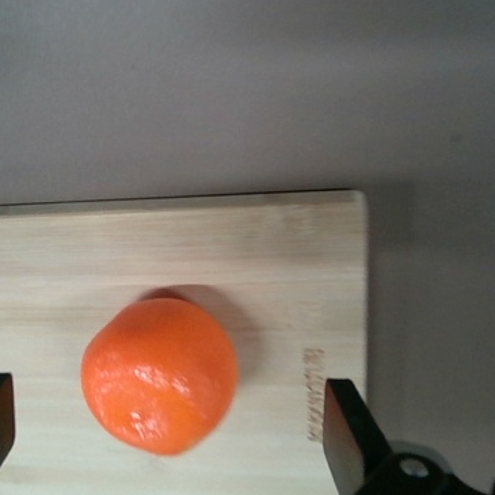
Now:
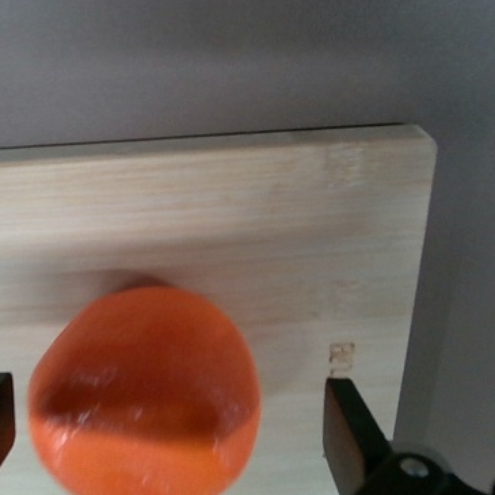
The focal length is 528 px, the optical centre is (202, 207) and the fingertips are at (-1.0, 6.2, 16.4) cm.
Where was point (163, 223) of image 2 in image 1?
[175, 255]
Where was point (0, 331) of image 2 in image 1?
[72, 323]
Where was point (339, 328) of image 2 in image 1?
[309, 337]
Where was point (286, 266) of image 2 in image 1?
[264, 289]
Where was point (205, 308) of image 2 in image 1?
[199, 315]
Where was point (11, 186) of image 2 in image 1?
[78, 227]
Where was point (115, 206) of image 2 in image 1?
[143, 243]
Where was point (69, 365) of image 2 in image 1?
[105, 346]
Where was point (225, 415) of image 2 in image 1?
[202, 385]
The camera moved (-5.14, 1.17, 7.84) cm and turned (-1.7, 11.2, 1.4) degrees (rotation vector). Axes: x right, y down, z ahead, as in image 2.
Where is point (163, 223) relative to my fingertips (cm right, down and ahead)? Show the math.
Same point in image 1: (175, 255)
Lens distortion: small
Corrected for the turn = (175, 255) rotated by (1.7, -11.2, -1.4) degrees = (70, 242)
Shift in x = 70 - 163 = -93 px
Pixels from centre = 70 - 202 = -132 px
Depth = (focal length × move right - pixels from centre × move ahead) / shift = (528 × (-5.14) - (-132) × 7.84) / (-93) = (-2713.92 - (-1034.88)) / (-93) = -1679.04 / (-93) = 18.1 cm
Right of the camera = (x - centre x) × depth / focal length = (163 - 202) × 18.1 / 528 = -1.3 cm
Down from the camera = (y - centre y) × depth / focal length = (223 - 207) × 18.1 / 528 = 0.5 cm
From the fingertips = (right, down, depth) - fingertips = (-1.3, 0.5, 18.1) - (-1.0, 6.2, 16.4) = (-0.3, -5.7, 1.7) cm
Is that point where the fingertips would close? no
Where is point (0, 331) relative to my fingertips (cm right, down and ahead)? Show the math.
Same point in image 1: (72, 323)
Lens distortion: small
Corrected for the turn = (72, 323) rotated by (1.7, -11.2, -1.4) degrees = (-40, 319)
Shift in x = -40 - 0 = -40 px
Pixels from centre = -40 - 202 = -242 px
Depth = (focal length × move right - pixels from centre × move ahead) / shift = (528 × (-5.14) - (-242) × 7.84) / (-40) = (-2713.92 - (-1897.28)) / (-40) = -816.64 / (-40) = 20.4 cm
Right of the camera = (x - centre x) × depth / focal length = (0 - 202) × 20.4 / 528 = -7.8 cm
Down from the camera = (y - centre y) × depth / focal length = (331 - 207) × 20.4 / 528 = 4.8 cm
From the fingertips = (right, down, depth) - fingertips = (-7.8, 4.8, 20.4) - (-1.0, 6.2, 16.4) = (-6.8, -1.4, 4.0) cm
Is that point where the fingertips would close? no
